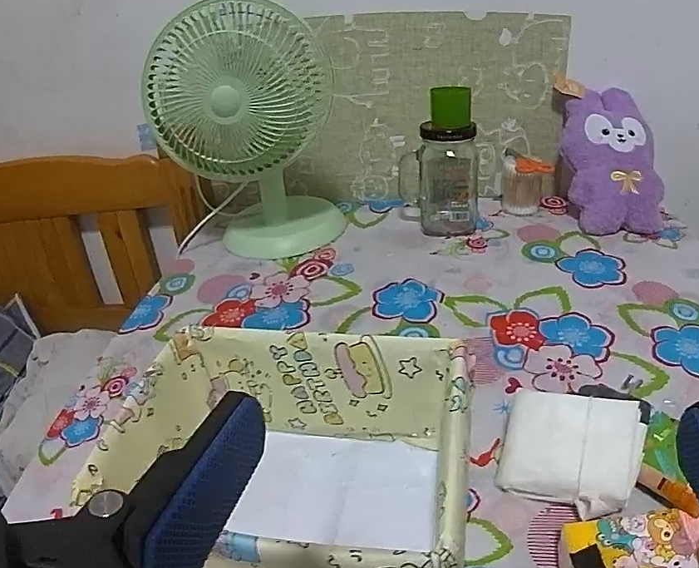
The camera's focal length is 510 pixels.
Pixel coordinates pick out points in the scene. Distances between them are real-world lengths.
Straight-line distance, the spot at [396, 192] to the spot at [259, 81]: 33.9cm.
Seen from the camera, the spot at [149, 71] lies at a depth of 51.4cm.
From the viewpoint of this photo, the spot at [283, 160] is 58.5cm away.
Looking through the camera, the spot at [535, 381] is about 40.0cm away.
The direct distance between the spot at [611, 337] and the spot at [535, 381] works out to 9.9cm.
